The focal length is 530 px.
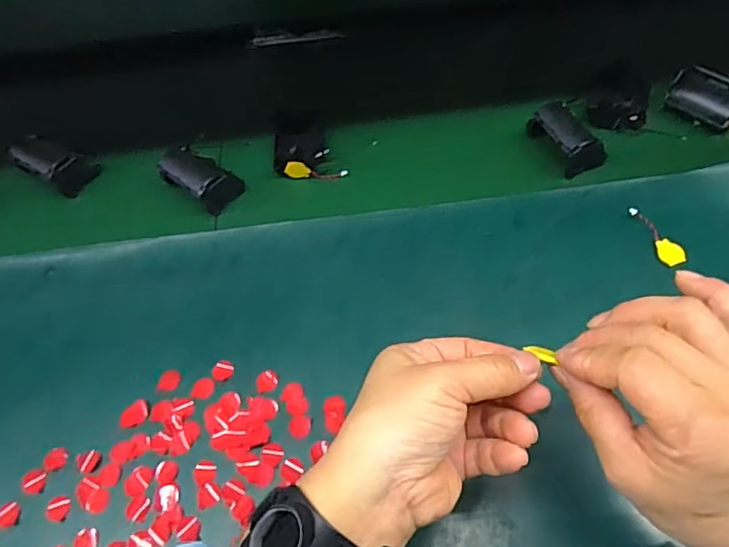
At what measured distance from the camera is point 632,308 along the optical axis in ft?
0.891

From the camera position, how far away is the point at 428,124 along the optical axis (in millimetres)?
556

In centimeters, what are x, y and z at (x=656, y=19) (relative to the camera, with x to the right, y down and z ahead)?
(39.7, -34.6, 72.6)

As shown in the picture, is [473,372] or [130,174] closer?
[473,372]

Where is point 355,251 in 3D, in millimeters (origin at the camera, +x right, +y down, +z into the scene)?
(-8, -19, 463)

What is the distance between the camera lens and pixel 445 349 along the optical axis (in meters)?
0.297

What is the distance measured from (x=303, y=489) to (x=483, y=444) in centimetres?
9.8

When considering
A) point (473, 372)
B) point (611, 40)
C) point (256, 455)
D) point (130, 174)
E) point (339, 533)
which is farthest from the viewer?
point (611, 40)

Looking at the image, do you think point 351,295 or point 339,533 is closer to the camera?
point 339,533

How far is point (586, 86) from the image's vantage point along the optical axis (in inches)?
32.69

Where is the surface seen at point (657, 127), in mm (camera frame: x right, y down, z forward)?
(298, -149, 543)

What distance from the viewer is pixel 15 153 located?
1.691 ft

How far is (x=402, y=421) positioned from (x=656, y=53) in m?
0.744

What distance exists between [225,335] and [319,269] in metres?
0.094

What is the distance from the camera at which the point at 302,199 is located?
0.525m

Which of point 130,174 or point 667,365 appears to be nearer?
point 667,365

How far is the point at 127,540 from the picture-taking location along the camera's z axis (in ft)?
1.171

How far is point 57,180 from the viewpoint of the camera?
52.6 centimetres

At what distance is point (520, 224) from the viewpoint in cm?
46.8

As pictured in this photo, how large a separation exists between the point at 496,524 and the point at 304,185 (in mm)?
341

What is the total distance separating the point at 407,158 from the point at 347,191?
7.1 cm

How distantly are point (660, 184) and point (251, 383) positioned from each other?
1.286 ft

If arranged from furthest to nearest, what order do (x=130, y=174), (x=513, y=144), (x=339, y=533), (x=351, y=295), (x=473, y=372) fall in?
(x=130, y=174), (x=513, y=144), (x=351, y=295), (x=473, y=372), (x=339, y=533)
